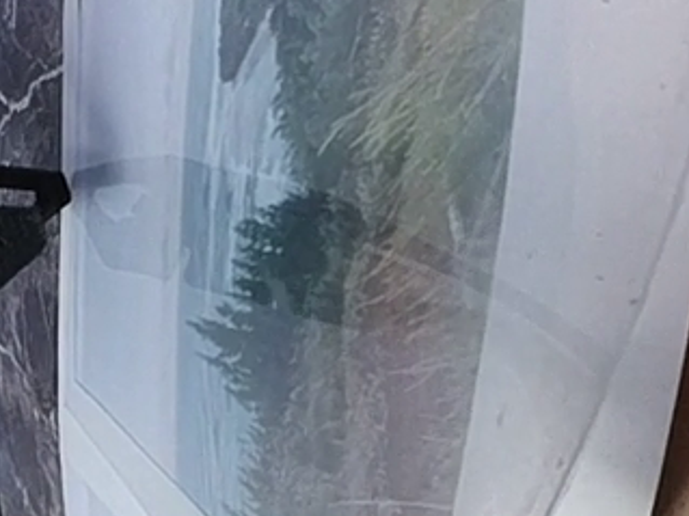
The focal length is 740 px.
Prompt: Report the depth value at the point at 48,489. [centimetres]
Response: 43.4

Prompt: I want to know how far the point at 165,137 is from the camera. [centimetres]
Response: 23.6

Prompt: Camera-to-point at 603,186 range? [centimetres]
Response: 11.0

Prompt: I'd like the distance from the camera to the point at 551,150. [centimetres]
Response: 11.7

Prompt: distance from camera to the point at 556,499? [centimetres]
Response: 12.2

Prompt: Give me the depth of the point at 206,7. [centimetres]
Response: 20.8

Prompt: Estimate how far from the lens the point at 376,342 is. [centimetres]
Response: 15.7

